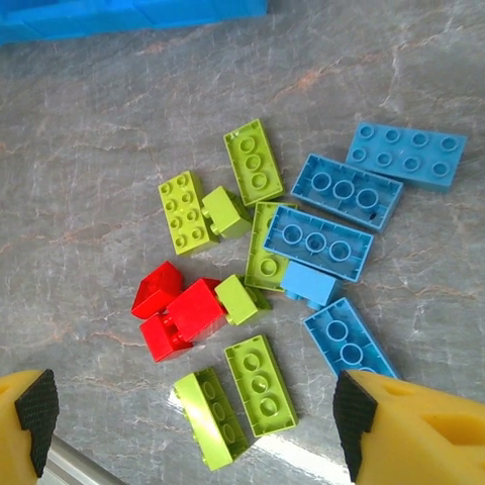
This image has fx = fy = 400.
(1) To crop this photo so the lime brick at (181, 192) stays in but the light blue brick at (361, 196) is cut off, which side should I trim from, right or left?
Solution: right
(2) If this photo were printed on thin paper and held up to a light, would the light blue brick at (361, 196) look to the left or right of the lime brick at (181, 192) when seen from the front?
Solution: right
